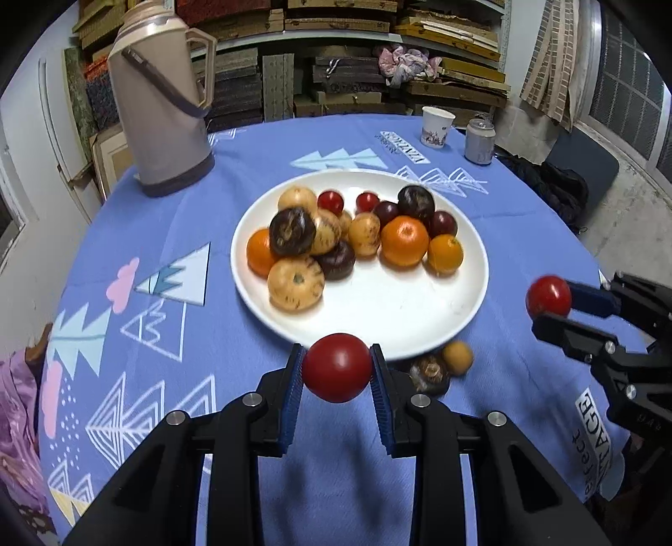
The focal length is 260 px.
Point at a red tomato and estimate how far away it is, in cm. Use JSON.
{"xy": [337, 368], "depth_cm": 9.9}
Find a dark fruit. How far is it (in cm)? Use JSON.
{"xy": [292, 226], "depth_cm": 19.2}
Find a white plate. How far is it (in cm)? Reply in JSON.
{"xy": [411, 311], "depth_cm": 22.4}
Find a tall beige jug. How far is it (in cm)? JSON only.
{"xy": [162, 105], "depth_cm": 25.1}
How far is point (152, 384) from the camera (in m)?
0.18
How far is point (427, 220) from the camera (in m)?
0.25
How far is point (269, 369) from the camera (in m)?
0.20
